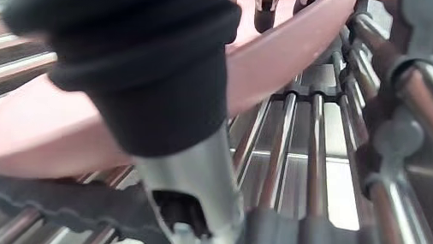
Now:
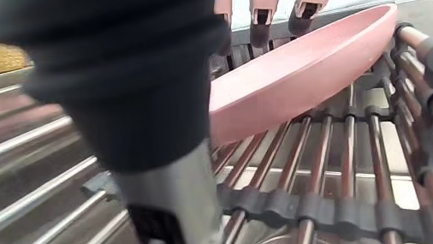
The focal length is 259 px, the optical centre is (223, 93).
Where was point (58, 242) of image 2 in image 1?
out of view
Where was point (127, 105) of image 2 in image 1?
on the gripper
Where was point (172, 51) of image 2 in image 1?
on the gripper
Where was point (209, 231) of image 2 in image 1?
on the gripper
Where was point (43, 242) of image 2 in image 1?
out of view
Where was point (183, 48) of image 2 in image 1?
on the gripper
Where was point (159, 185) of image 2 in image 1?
on the gripper
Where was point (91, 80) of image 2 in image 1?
on the gripper
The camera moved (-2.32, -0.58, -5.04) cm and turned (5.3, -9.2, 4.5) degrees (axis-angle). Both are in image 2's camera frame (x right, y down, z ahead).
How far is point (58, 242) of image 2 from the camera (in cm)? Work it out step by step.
Same point in image 1: out of view, so can't triangulate
Estimated depth ≈ 13.5 cm
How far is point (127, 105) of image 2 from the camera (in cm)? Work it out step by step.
Same point in image 1: it moves with the camera, so can't triangulate
Estimated depth ≈ 4.5 cm
